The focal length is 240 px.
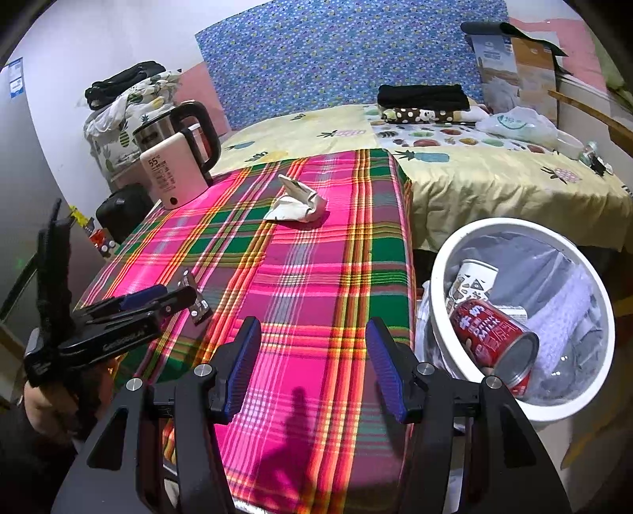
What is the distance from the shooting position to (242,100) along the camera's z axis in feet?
4.16

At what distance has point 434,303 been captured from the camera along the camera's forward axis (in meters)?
0.18

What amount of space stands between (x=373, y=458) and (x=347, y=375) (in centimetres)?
6.7

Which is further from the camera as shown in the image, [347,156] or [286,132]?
[286,132]

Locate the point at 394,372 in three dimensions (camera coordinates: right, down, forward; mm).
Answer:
(30, 39, 77)

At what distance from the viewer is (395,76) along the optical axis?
3.285ft

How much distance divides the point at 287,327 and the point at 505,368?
185 mm

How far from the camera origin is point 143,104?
2.473 ft

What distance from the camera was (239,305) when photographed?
9.52 inches

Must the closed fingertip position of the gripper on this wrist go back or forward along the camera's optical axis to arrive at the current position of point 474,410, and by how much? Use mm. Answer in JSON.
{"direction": "back", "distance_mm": 71}

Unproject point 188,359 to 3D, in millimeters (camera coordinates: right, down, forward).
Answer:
(-118, 95, 205)

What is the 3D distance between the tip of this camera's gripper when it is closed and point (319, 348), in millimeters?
69

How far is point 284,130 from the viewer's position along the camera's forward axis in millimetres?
1082

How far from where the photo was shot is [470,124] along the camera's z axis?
2.536ft

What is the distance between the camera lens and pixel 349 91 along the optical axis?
3.719ft

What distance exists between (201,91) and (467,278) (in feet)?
5.67

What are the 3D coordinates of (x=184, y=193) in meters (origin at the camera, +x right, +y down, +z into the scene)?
(-0.282, -0.156, 0.488)

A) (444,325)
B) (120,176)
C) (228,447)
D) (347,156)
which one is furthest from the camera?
(120,176)

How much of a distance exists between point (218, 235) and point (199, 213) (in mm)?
120

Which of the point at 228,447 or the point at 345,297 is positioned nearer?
the point at 228,447

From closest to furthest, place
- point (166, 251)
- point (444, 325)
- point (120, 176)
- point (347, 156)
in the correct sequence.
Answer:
point (444, 325)
point (166, 251)
point (347, 156)
point (120, 176)

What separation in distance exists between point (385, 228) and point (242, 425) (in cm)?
24.9

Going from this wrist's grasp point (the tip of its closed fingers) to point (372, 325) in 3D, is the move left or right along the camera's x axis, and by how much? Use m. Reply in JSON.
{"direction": "right", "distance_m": 0.029}

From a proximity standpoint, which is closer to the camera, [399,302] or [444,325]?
[444,325]

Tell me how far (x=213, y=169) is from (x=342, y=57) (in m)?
0.95

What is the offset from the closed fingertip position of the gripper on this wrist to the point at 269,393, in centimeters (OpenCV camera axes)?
(-3.2, 6.5, 3.9)

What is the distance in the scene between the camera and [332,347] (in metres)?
0.19
